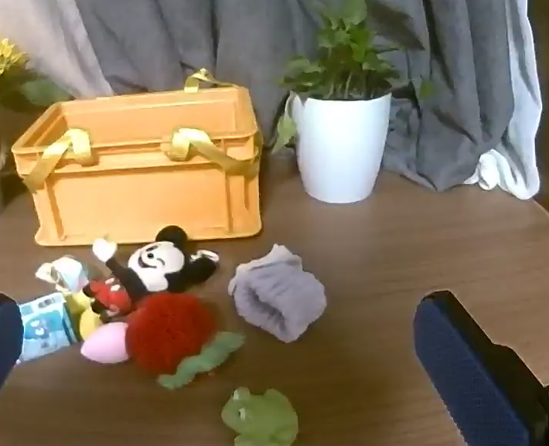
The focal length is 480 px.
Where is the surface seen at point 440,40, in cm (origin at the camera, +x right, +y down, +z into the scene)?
(23.4, -24.1, 59.4)

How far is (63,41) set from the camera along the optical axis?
0.644 m

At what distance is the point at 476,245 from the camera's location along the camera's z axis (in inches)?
22.27

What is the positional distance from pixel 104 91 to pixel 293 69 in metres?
0.360

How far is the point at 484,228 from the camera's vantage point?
59.5 cm

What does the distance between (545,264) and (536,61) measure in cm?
28.7

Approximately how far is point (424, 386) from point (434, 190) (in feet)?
1.185

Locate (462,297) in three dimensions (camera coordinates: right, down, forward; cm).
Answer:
(20.4, 8.5, 48.5)

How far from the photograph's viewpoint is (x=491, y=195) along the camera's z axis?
66.3cm

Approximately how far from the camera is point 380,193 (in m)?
0.679

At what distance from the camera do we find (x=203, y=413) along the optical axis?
375 millimetres

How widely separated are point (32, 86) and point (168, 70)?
0.700 feet

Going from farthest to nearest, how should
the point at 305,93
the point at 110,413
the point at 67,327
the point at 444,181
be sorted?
the point at 444,181, the point at 305,93, the point at 67,327, the point at 110,413

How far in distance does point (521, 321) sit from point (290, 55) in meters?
0.495

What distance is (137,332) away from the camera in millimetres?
393

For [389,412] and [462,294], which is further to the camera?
[462,294]

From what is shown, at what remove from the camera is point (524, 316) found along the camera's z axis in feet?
1.480

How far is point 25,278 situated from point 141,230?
15.6 centimetres

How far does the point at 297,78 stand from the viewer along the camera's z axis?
1.851ft

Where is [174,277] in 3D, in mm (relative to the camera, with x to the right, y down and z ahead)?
(-101, 57, 478)

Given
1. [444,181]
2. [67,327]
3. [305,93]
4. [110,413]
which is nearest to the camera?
[110,413]

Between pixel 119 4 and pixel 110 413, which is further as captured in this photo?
pixel 119 4

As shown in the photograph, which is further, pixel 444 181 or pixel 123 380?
pixel 444 181
